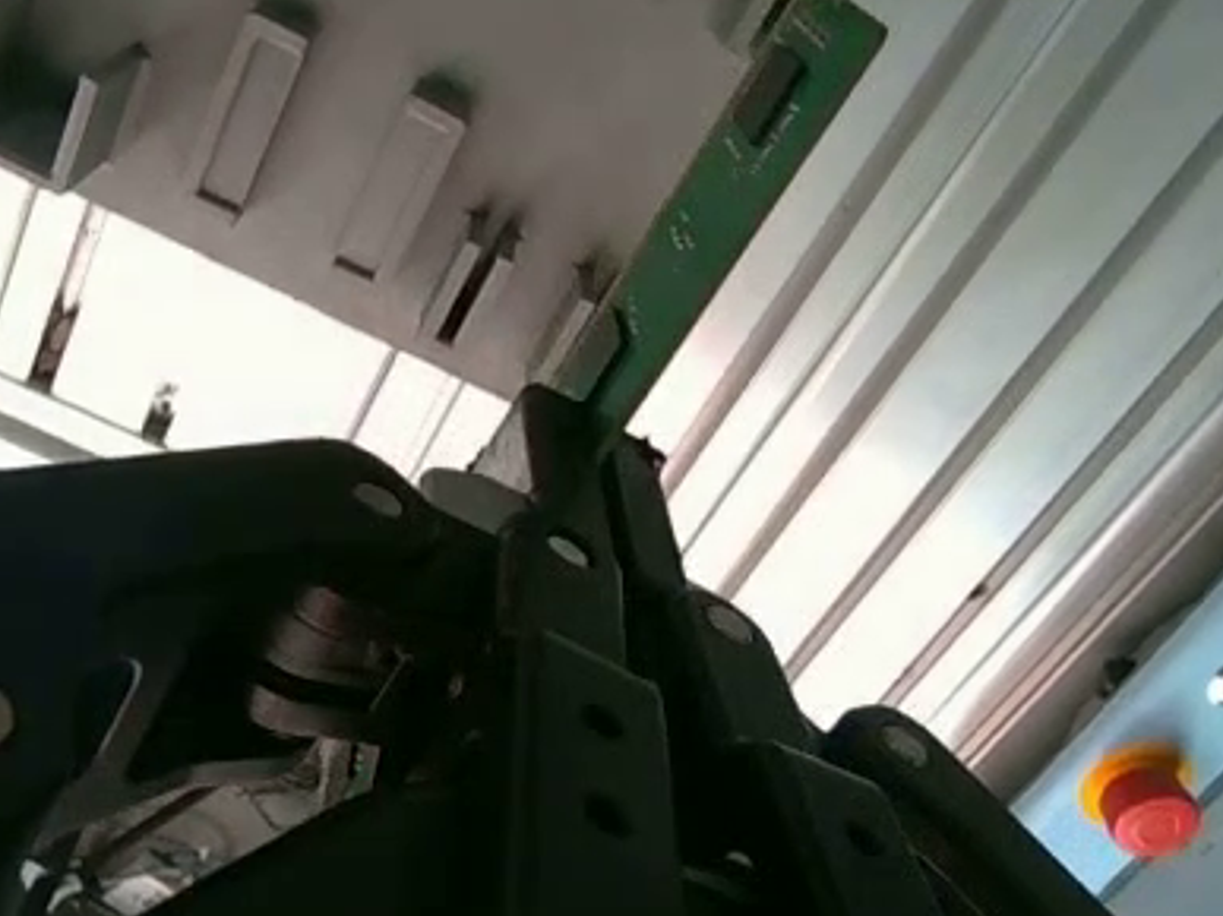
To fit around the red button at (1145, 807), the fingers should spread 2.7 cm.
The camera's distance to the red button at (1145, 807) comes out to 40.6 cm.
